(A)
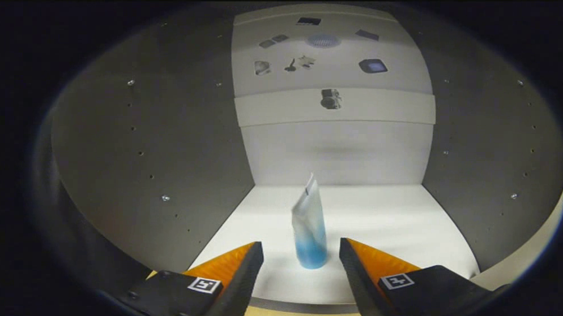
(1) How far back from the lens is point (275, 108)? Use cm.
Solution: In camera coordinates, point (275, 108) has a depth of 38.0 centimetres.
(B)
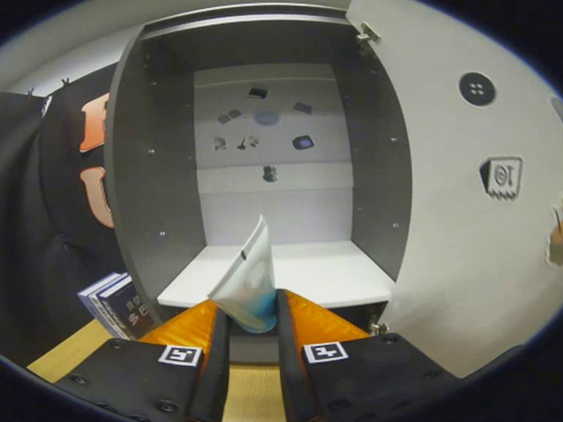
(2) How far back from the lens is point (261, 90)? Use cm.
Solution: The depth of point (261, 90) is 47.7 centimetres.
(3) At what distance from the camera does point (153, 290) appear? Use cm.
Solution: In camera coordinates, point (153, 290) has a depth of 28.6 centimetres.
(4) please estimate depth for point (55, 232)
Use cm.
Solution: Seen from the camera, point (55, 232) lies at a depth of 68.7 centimetres.
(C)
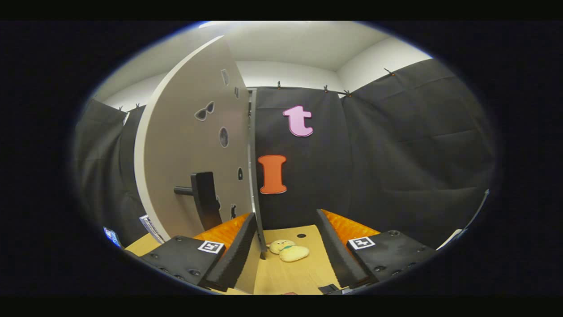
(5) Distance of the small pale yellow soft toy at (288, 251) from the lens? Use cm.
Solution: The distance from the camera to the small pale yellow soft toy at (288, 251) is 57.7 centimetres.
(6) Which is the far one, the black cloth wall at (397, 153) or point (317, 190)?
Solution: Between the black cloth wall at (397, 153) and point (317, 190), the greater distance from the camera belongs to point (317, 190).
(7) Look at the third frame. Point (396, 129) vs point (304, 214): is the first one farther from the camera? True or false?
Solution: False
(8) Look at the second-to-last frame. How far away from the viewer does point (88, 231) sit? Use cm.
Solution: Point (88, 231) lies at roughly 73.3 centimetres from the camera.
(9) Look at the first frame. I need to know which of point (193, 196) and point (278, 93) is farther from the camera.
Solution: In terms of distance to the camera, between point (193, 196) and point (278, 93) the larger belongs to point (278, 93).
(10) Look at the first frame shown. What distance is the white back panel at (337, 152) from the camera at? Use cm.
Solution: The photo places the white back panel at (337, 152) at a depth of 38.3 centimetres.
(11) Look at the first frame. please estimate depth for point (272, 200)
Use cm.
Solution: The scene depth at point (272, 200) is 37.6 centimetres.
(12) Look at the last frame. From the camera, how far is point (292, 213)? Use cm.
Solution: Point (292, 213) appears at a camera distance of 97.0 centimetres.
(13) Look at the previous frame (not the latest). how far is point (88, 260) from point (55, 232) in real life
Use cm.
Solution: A string stretched from point (55, 232) to point (88, 260) would measure 22.2 centimetres.
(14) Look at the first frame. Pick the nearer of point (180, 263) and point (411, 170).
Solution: Depth-wise, of point (180, 263) and point (411, 170), the nearer is point (180, 263).
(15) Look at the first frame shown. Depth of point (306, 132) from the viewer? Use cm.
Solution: Point (306, 132) appears at a camera distance of 38.4 centimetres.
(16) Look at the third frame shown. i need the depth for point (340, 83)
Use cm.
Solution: The photo places point (340, 83) at a depth of 201.6 centimetres.
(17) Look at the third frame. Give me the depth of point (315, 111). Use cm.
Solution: The depth of point (315, 111) is 106.5 centimetres.
